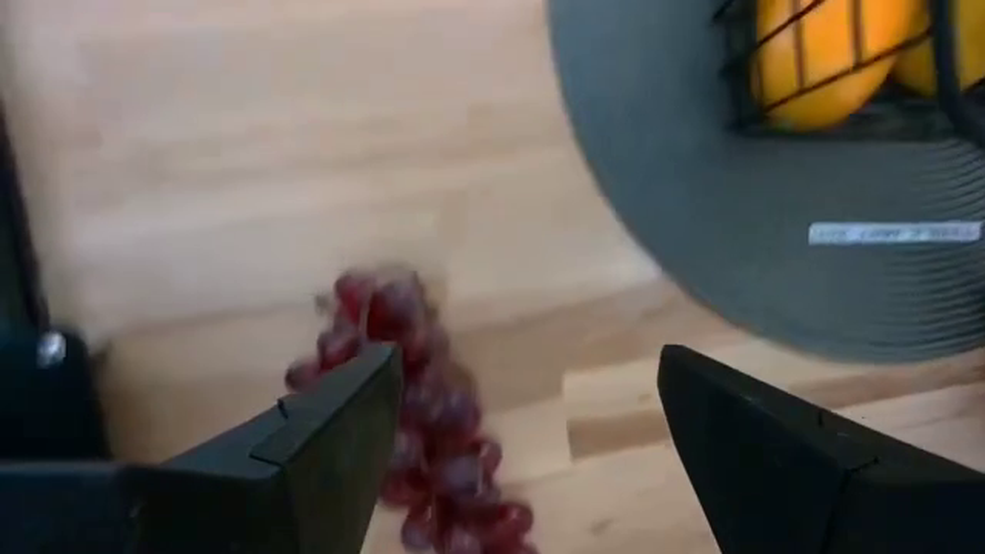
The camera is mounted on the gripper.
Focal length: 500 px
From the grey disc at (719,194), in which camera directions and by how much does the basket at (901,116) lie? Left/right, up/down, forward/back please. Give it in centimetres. Right: 9.6 centimetres / up: 4.1 centimetres / forward: 0.8 centimetres
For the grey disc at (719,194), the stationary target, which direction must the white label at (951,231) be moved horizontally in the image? Left
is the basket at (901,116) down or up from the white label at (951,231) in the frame Up
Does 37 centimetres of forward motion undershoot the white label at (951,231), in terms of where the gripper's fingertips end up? No
